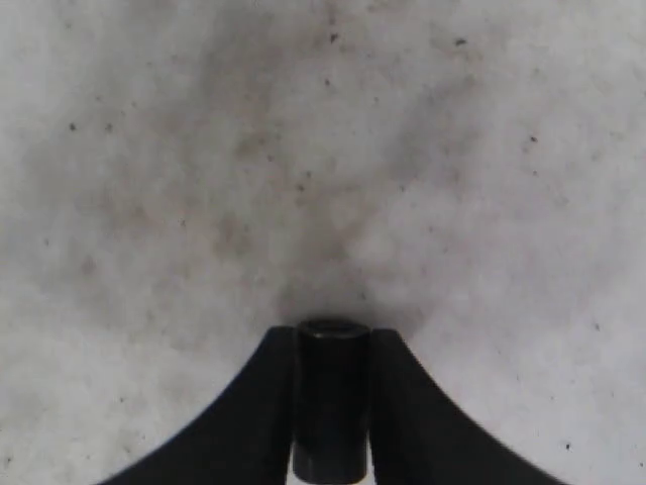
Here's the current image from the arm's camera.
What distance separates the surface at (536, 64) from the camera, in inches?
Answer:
4 in.
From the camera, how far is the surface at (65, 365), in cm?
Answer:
12 cm.
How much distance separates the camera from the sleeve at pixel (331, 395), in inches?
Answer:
4 in.
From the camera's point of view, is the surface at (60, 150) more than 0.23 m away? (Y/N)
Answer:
N.
